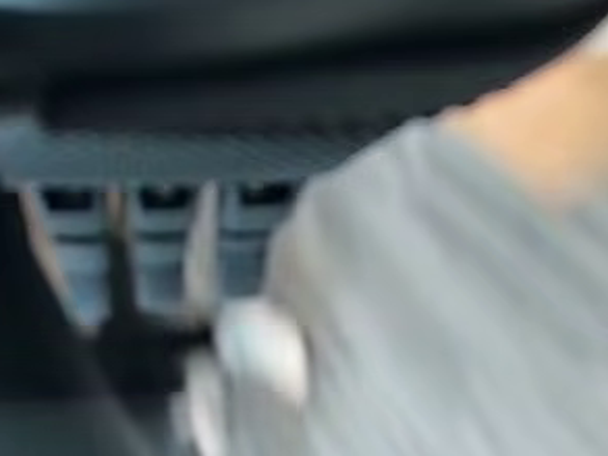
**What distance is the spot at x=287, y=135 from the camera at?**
2.7in

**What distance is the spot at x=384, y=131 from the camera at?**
2.8in

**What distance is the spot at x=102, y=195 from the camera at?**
5.1in

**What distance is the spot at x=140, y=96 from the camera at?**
2.2in

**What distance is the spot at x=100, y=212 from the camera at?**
5.2in

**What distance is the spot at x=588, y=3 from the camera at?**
2.5in

